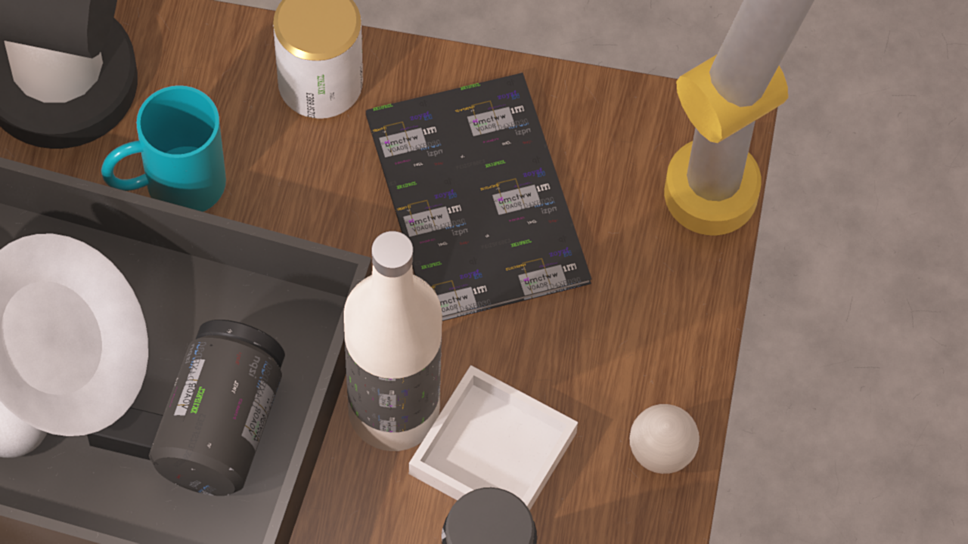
The mug at (x=175, y=149) sits 8 ft from the camera.
Looking through the camera, point (x=817, y=517) is about 10 ft away.
Measured from the camera, point (x=921, y=307) is 11 ft away.
